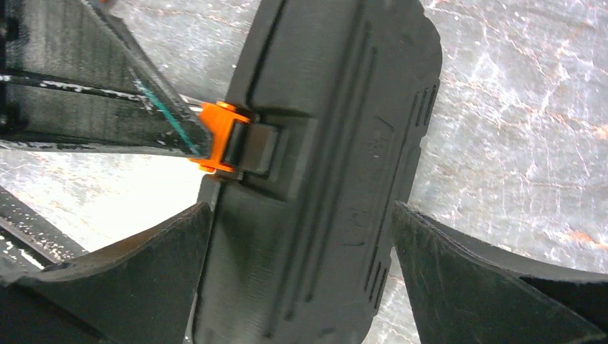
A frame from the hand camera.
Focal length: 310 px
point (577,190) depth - 27.7 cm
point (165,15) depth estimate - 28.8 cm
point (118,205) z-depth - 28.4 cm
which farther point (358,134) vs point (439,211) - point (439,211)
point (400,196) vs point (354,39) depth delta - 9.1 cm
